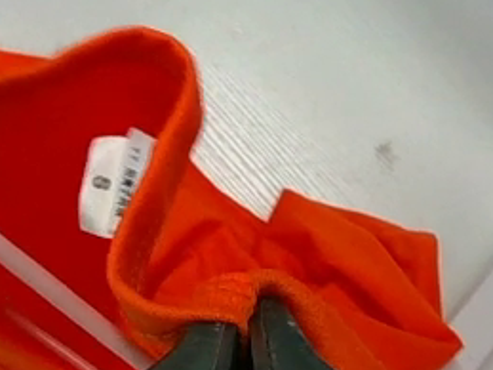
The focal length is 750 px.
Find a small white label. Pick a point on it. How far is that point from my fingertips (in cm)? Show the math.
Where the fingertips would meet: pixel (243, 310), depth ~ 14.9 cm
Small white label: pixel (117, 164), depth ~ 17.2 cm
Forward = object depth - fingertip depth = 17.2 - 14.9 = 2.3 cm
Right of the fingertips ~ -2.9 cm
Down from the fingertips ~ -3.0 cm
Total distance = sqrt(forward**2 + right**2 + down**2) = sqrt(2.3**2 + (-2.9)**2 + (-3.0)**2) = 4.8 cm
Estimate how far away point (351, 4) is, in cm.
53.3
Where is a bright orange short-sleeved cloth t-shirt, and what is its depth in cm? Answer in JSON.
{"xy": [2, 130], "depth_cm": 16.5}
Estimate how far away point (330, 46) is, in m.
0.523
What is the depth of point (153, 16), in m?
0.533
